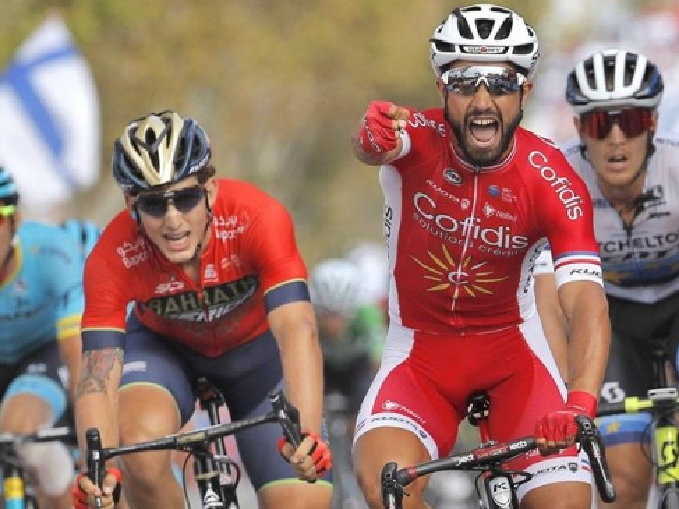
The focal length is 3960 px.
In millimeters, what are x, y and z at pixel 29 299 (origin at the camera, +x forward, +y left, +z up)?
(20593, 1611, -232)

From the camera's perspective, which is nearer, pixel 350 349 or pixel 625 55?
pixel 625 55

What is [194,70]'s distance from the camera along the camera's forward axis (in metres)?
75.9

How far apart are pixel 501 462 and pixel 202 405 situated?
3.74 m

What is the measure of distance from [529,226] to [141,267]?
2013 millimetres

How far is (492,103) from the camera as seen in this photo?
15094 mm

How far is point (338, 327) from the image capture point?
3437cm

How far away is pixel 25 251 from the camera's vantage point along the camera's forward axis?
67.4 ft

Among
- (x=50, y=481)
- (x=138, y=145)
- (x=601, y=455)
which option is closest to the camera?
(x=601, y=455)

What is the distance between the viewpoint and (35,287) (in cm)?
2061

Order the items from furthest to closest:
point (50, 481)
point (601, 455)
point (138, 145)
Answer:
point (50, 481), point (138, 145), point (601, 455)

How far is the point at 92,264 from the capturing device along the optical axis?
1653 centimetres

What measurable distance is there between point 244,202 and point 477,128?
1857 millimetres

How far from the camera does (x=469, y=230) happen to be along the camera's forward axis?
1555cm

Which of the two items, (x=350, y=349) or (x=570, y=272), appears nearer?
(x=570, y=272)

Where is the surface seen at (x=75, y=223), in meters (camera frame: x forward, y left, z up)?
(22.26, 1.48, 0.17)

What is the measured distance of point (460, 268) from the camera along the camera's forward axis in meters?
15.8

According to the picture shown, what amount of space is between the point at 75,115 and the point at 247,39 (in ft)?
101

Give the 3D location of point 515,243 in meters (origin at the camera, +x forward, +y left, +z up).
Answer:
(15.53, -0.69, 0.04)

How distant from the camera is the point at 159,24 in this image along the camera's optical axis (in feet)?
242

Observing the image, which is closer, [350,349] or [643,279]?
[643,279]

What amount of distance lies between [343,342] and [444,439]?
1897 centimetres

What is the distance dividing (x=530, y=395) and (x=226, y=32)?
61886mm
